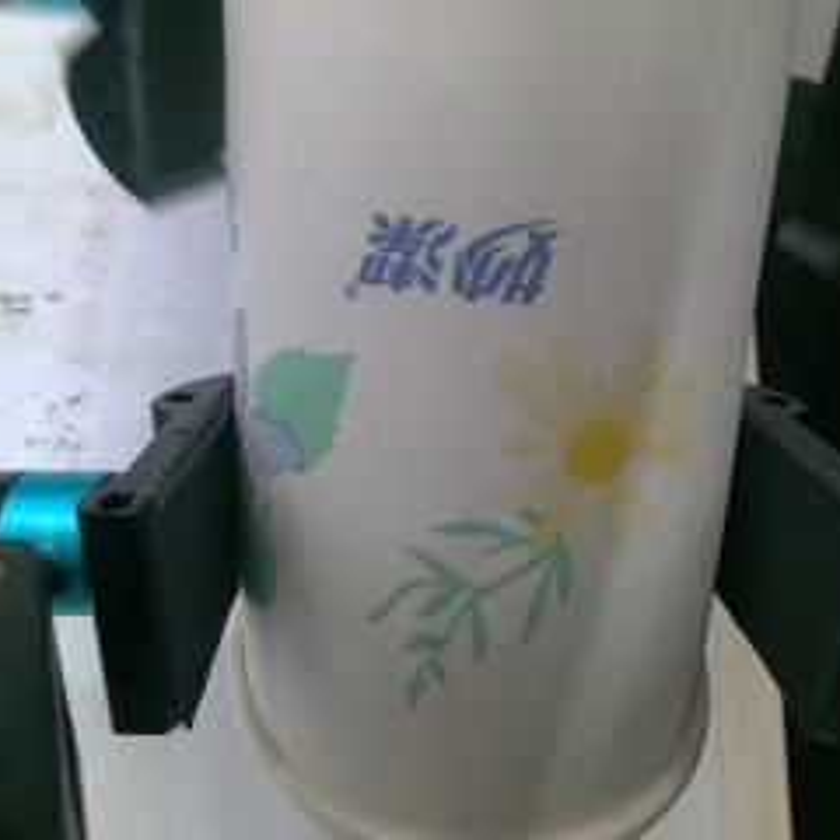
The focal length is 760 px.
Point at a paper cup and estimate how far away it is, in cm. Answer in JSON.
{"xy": [484, 400], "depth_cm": 5.8}
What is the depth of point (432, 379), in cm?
5.8
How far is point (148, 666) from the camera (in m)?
0.07
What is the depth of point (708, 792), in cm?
15.0
